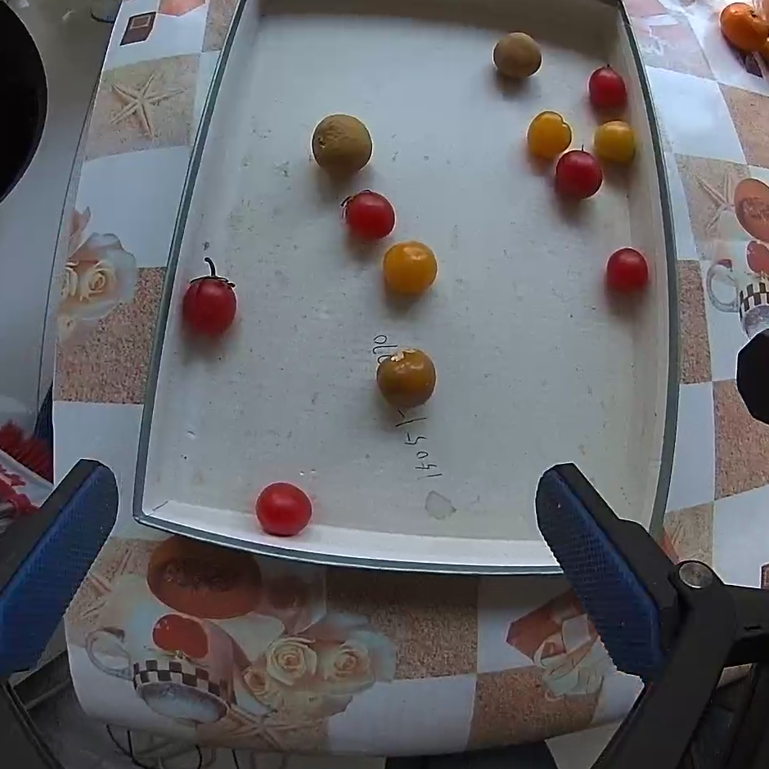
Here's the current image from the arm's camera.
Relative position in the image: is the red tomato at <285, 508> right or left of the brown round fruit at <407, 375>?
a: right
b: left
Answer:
b
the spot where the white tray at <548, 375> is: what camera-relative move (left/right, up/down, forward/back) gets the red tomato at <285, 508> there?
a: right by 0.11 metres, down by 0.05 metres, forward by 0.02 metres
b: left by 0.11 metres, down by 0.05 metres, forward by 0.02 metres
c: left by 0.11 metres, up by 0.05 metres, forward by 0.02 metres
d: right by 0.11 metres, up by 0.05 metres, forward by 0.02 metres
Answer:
d
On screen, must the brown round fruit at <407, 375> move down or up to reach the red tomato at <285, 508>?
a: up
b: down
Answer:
b
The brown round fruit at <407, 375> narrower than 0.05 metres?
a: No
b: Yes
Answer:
b
